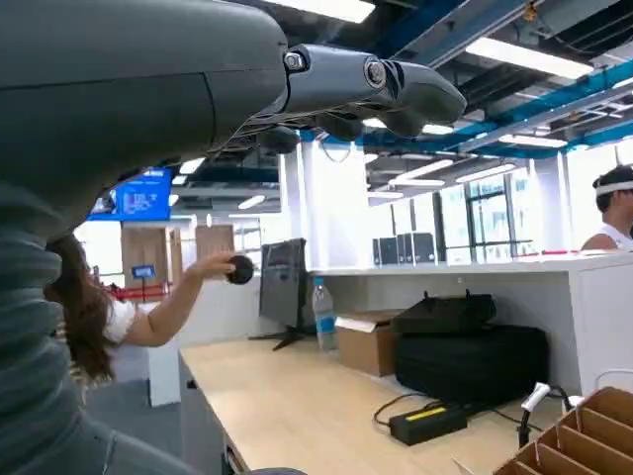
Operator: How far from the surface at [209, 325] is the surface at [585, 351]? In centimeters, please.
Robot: 147.1cm
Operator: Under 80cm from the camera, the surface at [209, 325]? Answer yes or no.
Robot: no
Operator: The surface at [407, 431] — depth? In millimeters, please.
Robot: 594mm
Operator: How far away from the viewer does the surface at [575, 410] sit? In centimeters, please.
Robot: 35.7cm
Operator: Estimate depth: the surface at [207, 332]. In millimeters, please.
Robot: 1744mm
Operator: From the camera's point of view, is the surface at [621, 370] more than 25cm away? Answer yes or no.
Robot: yes
